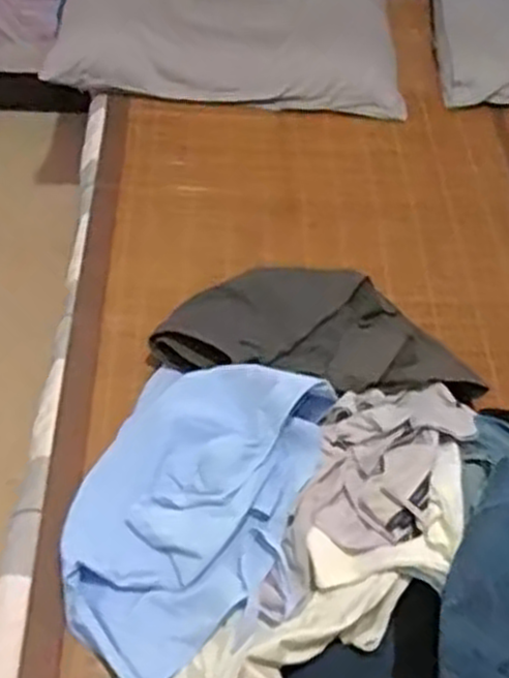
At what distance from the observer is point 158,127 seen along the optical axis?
1.53 metres

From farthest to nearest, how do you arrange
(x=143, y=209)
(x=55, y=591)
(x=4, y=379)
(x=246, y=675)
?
(x=4, y=379) → (x=143, y=209) → (x=55, y=591) → (x=246, y=675)

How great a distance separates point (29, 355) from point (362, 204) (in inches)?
27.62

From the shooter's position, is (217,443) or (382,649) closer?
(382,649)

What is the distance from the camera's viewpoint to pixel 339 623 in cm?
87.9

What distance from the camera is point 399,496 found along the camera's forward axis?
35.84 inches

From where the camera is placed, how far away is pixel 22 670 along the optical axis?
904 mm

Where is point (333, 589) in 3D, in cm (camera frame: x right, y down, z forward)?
(8.7, 27.6, 91.6)

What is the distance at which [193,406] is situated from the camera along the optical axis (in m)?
1.01

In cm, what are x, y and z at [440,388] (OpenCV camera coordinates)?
(24.3, 6.4, 108.7)

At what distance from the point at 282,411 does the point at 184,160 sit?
675mm

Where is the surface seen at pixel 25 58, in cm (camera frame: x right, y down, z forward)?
(-59.9, -73.5, 210.3)

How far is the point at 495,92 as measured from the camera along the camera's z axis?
63.73 inches

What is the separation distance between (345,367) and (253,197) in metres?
0.47

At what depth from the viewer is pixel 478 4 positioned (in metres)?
1.73

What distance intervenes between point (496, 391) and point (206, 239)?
1.741ft

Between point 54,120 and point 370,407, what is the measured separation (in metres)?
1.43

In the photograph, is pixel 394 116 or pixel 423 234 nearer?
pixel 423 234

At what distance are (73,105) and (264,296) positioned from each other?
1.25 meters

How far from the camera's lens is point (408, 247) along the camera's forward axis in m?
1.41

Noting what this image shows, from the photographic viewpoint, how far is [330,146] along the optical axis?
1563mm

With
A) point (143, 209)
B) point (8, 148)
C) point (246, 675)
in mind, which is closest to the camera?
point (246, 675)

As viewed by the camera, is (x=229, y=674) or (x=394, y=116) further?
(x=394, y=116)
